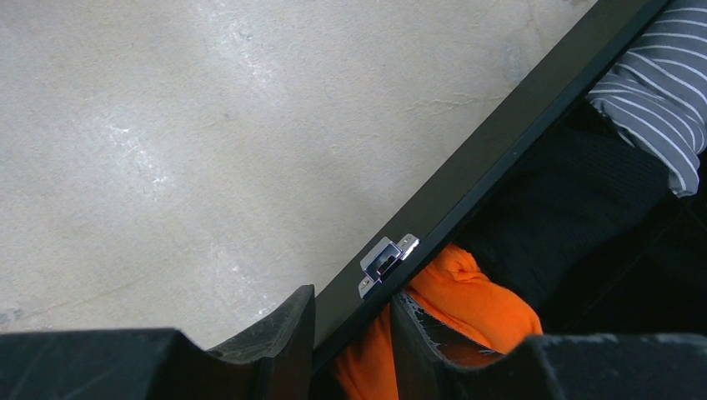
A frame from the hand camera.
Q1. What's the spatial distance between pixel column 122, row 266 and pixel column 400, row 341, in cm?
A1. About 16.5 cm apart.

Q2. What's the distance from my viewpoint to pixel column 341, row 92, in cm?
A2. It's roughly 20.3 cm from the lens.

Q3. Find out if pixel column 288, row 195 is farther than 9.1 cm from the camera
A3. yep

Q4. What distance is pixel column 373, row 209 from the camera at, in cm?
A4. 20.9 cm.

Q5. Of pixel column 122, row 266 and pixel column 639, row 378, which is a longer way from the camera?
A5. It would be pixel column 122, row 266.

Q6. Distance of pixel column 298, row 277 from the lens, in cm?
A6. It's about 20.9 cm away.

